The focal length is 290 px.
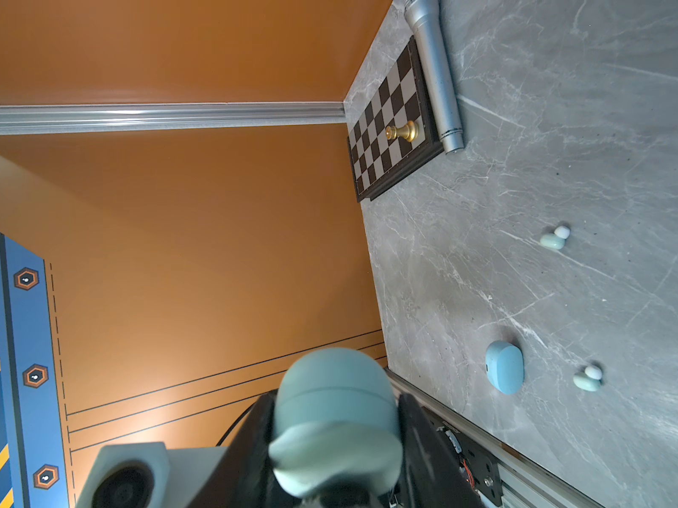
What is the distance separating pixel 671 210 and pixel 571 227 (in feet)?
0.235

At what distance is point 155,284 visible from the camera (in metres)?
0.696

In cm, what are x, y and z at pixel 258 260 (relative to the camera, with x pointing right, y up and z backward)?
(-21.7, -1.6, -76.5)

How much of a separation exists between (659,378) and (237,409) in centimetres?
75.7

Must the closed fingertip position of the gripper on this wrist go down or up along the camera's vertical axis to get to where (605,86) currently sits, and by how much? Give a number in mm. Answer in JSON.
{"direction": "up", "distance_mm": 182}

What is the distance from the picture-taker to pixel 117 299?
2.208 ft

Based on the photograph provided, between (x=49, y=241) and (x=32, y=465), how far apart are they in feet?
1.470

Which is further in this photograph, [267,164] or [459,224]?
[267,164]

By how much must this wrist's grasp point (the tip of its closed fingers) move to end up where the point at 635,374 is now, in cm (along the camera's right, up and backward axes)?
(26.2, -5.1, -15.9)

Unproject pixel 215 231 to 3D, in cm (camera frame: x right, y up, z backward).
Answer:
(-32.3, 5.7, -74.3)

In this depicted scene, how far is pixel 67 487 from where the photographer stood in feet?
2.046

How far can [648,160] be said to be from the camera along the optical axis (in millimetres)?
223

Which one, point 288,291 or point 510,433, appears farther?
point 288,291

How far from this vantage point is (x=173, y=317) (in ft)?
2.300

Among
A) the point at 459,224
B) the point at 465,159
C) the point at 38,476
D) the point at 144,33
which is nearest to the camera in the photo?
the point at 465,159

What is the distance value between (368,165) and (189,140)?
0.486m

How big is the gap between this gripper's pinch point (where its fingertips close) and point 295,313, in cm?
70.0

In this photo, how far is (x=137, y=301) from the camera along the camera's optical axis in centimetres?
68.4

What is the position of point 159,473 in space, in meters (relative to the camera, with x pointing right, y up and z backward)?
(-0.082, -0.094, -0.133)

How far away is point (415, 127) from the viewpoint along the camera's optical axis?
0.429m

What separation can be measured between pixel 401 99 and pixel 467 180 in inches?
6.69

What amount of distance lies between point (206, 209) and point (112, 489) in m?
0.699

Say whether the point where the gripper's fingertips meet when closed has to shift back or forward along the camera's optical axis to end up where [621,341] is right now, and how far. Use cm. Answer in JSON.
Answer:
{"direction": "forward", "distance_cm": 16.4}

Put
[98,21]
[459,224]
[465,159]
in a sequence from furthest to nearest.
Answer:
[98,21] → [459,224] → [465,159]

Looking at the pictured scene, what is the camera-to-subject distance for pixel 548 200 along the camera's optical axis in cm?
30.1

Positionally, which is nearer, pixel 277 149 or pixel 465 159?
pixel 465 159

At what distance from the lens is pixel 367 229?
0.767 metres
